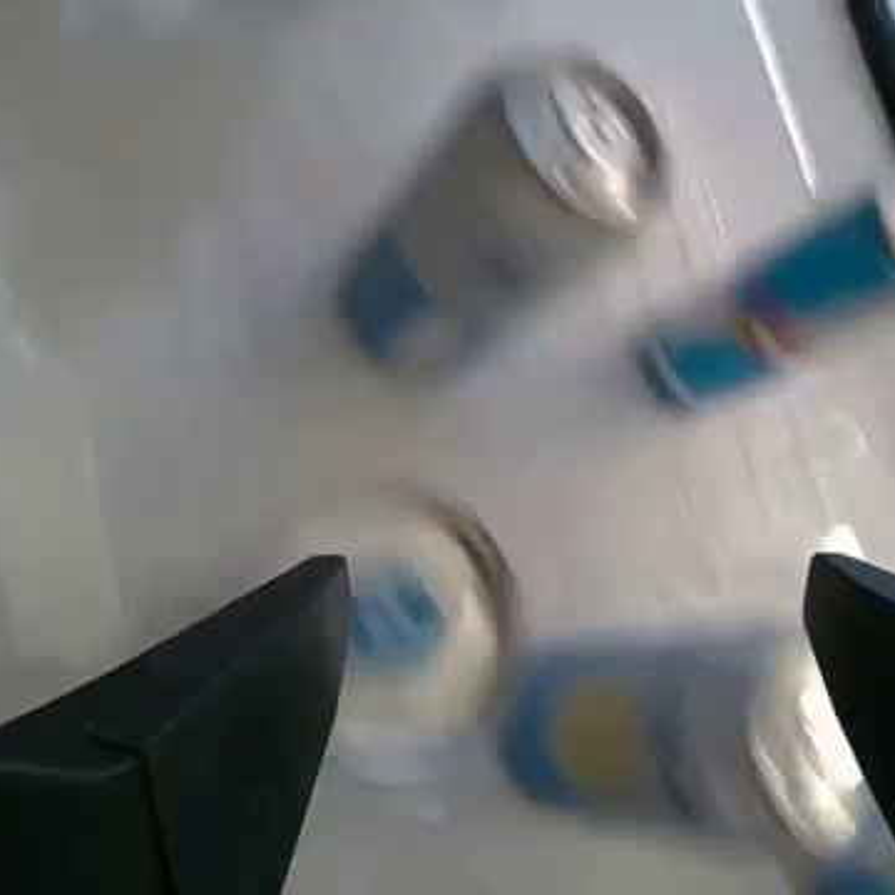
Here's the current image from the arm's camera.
which way would the blue can near (886,247) have to go, left or right, to be in the middle of the frame horizontally? left
The blue can near (886,247): which way does the silver can near (538,190) have to move to get there, right or left? right
Can you confirm whether the silver can near (538,190) is narrower than 2 cm? Yes or no? No.
